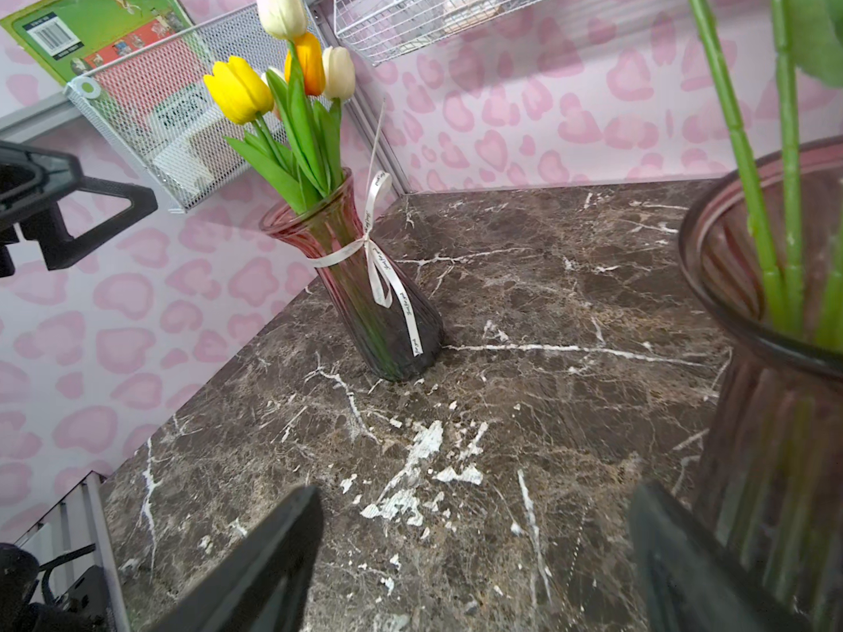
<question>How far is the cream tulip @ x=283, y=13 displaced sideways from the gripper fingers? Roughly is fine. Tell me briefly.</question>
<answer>142 mm left.</answer>
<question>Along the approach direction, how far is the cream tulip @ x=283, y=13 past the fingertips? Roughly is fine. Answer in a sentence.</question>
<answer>I'd say 279 mm.</answer>
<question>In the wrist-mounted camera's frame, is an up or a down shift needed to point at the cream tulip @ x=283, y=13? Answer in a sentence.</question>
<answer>Move up in the image.</answer>
